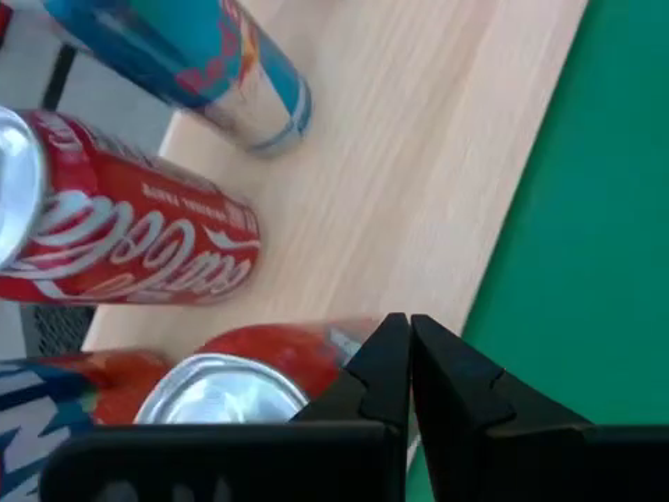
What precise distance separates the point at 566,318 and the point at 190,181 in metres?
0.201

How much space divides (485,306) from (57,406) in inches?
8.10

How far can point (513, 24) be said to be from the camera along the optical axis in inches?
8.64

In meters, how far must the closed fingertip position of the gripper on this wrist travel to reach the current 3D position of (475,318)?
0.156

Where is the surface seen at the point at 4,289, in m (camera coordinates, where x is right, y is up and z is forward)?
(-0.098, -0.011, 0.140)

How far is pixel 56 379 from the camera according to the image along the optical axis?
0.183m

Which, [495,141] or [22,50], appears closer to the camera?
[495,141]

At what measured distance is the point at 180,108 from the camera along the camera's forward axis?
18.7 cm

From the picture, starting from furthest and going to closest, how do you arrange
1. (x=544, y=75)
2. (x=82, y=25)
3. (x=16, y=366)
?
(x=544, y=75) > (x=16, y=366) > (x=82, y=25)

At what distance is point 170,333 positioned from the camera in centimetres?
25.3

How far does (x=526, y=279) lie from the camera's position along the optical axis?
245 millimetres

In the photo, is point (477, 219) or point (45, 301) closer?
point (45, 301)

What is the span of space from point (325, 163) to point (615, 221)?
0.160 meters

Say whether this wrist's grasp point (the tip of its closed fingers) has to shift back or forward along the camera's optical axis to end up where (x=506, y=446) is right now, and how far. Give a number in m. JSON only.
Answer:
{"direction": "back", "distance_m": 0.059}

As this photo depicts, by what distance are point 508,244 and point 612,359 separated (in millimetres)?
80

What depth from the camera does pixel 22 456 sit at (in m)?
0.157

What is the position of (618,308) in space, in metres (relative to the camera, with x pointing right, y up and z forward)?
(0.150, -0.031, 0.227)

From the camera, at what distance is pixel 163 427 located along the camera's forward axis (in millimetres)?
37

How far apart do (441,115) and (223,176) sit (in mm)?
123

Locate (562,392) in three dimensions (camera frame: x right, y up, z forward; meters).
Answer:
(0.121, -0.075, 0.231)

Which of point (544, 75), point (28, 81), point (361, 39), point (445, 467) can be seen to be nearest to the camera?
point (445, 467)

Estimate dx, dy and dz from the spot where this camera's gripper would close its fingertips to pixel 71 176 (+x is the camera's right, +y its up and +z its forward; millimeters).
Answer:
(-94, 42, 28)

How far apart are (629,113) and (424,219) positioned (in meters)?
0.136

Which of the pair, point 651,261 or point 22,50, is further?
point 22,50

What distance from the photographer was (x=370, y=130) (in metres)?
0.234

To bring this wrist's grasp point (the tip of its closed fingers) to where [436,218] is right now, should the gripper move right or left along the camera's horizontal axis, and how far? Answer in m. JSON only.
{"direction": "right", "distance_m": 0.032}

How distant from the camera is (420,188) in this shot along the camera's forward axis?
0.222 m
